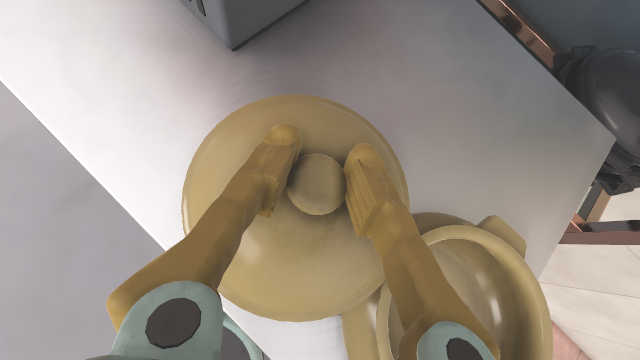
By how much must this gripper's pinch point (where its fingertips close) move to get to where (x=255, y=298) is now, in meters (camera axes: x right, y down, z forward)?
(-0.036, 0.075, 0.008)

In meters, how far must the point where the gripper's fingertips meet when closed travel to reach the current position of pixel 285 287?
0.07

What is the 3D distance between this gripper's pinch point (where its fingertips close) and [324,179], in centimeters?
1.2

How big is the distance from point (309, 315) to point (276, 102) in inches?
5.24

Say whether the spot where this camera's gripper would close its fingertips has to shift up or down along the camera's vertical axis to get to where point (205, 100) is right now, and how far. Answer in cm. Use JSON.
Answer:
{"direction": "up", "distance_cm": 7.0}

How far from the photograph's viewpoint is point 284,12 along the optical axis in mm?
284

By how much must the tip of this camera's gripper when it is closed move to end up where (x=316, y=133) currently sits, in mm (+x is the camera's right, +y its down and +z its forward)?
(-3, -17, 19)

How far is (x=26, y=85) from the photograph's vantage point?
237 millimetres

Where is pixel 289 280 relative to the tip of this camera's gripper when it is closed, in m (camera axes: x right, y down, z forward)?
(-0.017, 0.064, 0.003)

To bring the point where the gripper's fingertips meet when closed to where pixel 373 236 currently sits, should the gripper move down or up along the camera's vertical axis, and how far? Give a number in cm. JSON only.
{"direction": "down", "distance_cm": 3.4}

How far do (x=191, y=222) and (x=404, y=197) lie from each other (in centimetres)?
13.6

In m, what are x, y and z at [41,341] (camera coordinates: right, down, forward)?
(-0.941, 0.545, 0.884)

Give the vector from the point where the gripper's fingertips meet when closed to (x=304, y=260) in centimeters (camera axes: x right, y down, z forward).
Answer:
(-0.9, 5.3, 0.2)

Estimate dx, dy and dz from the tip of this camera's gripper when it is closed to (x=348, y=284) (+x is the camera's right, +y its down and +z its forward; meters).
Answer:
(0.016, 0.070, 0.013)

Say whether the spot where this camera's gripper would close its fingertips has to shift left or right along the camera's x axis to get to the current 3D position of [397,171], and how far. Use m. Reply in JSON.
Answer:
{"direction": "right", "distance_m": 0.053}

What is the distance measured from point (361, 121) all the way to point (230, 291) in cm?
13.7

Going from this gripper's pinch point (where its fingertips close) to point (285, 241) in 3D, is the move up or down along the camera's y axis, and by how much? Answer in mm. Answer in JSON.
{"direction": "down", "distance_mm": 43}

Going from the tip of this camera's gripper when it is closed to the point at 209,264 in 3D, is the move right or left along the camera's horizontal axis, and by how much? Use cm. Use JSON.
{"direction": "left", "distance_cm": 2.8}

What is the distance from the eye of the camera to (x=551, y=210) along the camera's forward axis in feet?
1.06

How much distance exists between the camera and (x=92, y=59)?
254 mm
